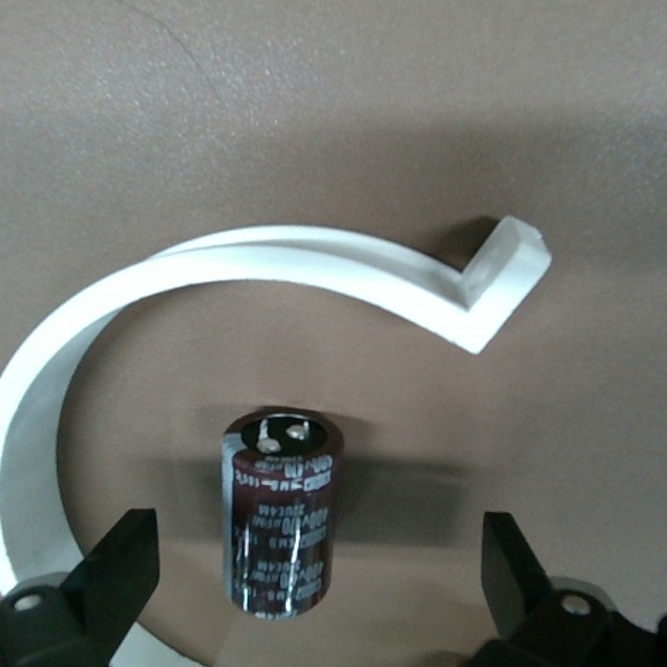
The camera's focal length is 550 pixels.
In 'from the camera, the capacitor is on the ___ of the white curved strip', which option is correct, left or right? right
Pushing the white curved strip from its left side in the image, would it travel toward the middle or the edge of the photo? the middle
